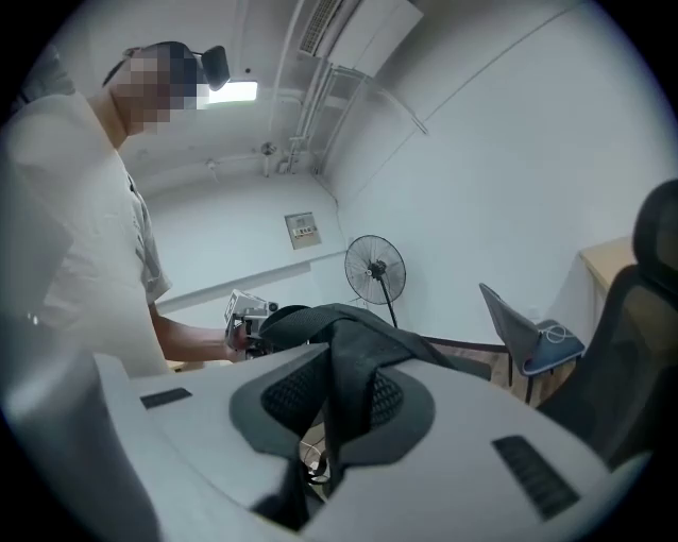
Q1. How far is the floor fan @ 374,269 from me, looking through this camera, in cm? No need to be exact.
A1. 171 centimeters

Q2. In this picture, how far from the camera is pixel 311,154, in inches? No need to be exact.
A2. 89 inches

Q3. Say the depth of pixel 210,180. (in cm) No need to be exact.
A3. 188 centimeters

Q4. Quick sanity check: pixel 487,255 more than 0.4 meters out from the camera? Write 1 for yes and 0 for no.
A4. 1

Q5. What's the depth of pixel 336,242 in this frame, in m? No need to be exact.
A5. 2.57 meters

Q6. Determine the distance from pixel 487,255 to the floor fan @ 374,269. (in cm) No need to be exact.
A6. 106 centimeters

